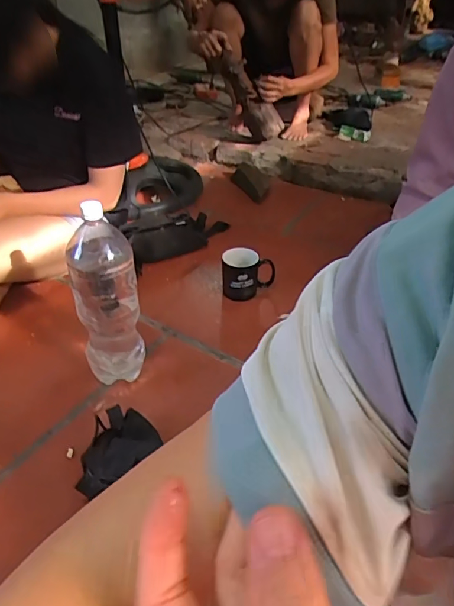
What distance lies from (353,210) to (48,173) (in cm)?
86.7

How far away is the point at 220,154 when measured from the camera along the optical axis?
156.1cm

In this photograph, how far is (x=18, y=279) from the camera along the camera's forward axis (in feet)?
2.999

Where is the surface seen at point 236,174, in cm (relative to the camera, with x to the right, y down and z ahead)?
(3.3, -43.9, 149.7)

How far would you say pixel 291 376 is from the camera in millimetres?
177

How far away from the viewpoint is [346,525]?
149 mm

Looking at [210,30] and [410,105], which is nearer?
[210,30]

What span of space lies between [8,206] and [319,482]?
0.887m

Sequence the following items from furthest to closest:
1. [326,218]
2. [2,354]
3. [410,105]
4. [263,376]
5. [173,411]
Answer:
[410,105], [326,218], [2,354], [173,411], [263,376]

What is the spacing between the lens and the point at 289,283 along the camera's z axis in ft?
3.362

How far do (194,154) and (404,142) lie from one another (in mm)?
791

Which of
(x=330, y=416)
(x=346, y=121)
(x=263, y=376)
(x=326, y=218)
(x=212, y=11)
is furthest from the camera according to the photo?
(x=346, y=121)

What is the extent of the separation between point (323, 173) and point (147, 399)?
3.203 feet

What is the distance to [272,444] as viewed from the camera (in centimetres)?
16.2

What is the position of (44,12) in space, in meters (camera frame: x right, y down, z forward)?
(-0.334, -0.529, 0.798)

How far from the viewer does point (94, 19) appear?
178.6 centimetres

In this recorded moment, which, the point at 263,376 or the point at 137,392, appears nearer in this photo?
the point at 263,376

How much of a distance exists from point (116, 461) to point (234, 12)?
4.902 ft

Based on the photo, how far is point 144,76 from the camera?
2.153m

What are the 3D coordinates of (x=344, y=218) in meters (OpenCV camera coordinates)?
(0.350, -0.250, 1.299)

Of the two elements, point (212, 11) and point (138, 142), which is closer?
point (138, 142)

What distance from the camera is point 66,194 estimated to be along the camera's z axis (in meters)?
0.930
